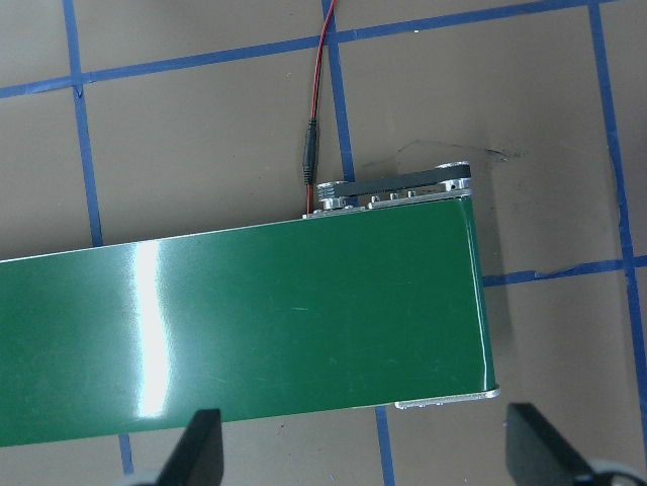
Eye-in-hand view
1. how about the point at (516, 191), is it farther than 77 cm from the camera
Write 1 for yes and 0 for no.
0
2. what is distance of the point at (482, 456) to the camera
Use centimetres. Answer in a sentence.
The point at (482, 456) sits 43.0 cm from the camera.
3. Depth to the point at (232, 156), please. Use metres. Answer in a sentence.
Measured from the camera, the point at (232, 156) is 0.434 m away.
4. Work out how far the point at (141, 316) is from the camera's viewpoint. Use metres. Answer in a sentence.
The z-distance from the camera to the point at (141, 316) is 0.379 m.
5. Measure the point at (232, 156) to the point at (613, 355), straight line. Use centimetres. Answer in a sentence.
Going straight from the point at (232, 156) to the point at (613, 355) covers 39.4 cm.
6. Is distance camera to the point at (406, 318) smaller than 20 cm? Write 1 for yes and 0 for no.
0
